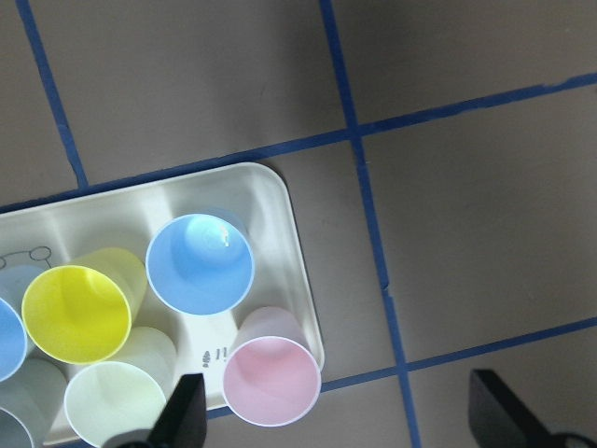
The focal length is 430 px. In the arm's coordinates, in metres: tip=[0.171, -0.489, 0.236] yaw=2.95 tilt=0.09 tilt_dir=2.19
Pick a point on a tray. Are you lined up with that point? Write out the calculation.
Tray: at (47, 235)
Spot straight below the gripper: (298, 243)
Gap right in the picture: about -0.220 m
Gap up in the picture: about 0.014 m
Picture right, in the arm's axes = (cos(yaw), sin(yaw)) = (cos(2.95), sin(2.95)) = (-0.982, 0.190)
Picture up, in the arm's axes = (-sin(yaw), cos(yaw)) = (-0.190, -0.982)
Move = gap right * picture right + gap up * picture up = -0.220 * (-0.982, 0.190) + 0.014 * (-0.190, -0.982) = (0.213, -0.056) m
Target = tip + move = (0.171, -0.489) + (0.213, -0.056) = (0.384, -0.545) m
Length of the move = sqrt(0.213^2 + (-0.056)^2) = 0.220 m
Lined up (within 0.02 m)? 0.220 >= 0.02, so no
